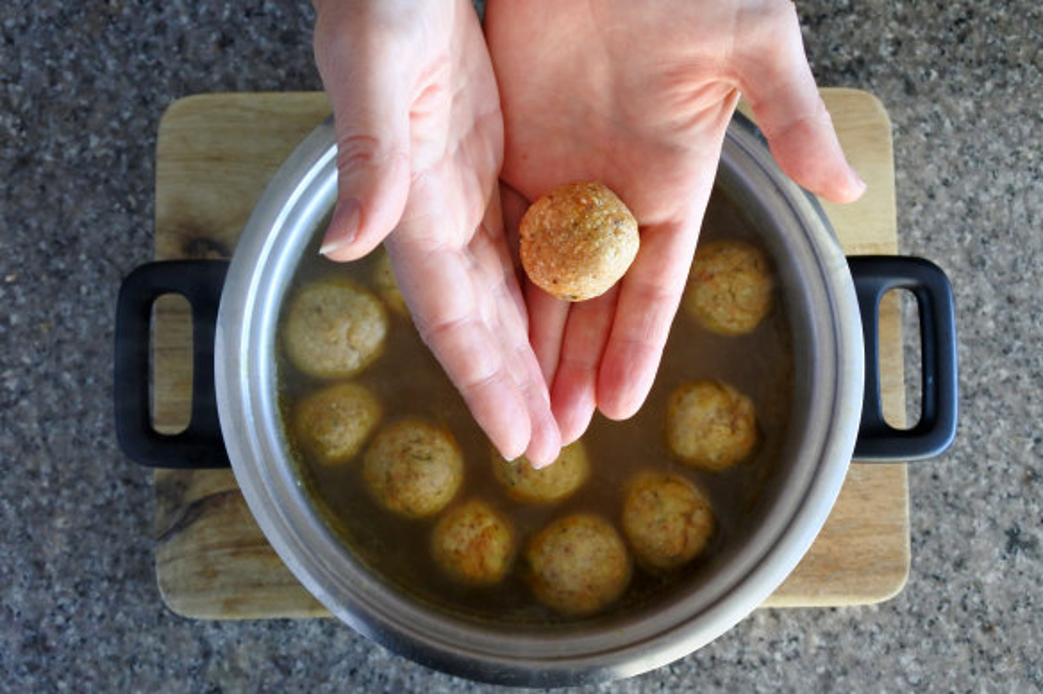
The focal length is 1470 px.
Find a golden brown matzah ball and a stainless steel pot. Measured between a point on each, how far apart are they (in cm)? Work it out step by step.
Golden brown matzah ball: at (577, 241), depth: about 52.7 cm
Stainless steel pot: at (602, 639), depth: about 53.7 cm
Gap across the image: about 14.5 cm
Depth gap = 53.7 - 52.7 = 1.0 cm
Distance = sqrt(gap across the image^2 + depth gap^2) = sqrt(14.5^2 + 1.0^2) = 14.5 cm
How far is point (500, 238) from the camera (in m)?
0.576
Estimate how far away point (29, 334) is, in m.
0.684
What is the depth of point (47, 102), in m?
0.690
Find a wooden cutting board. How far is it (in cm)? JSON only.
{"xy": [213, 502], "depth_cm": 61.1}
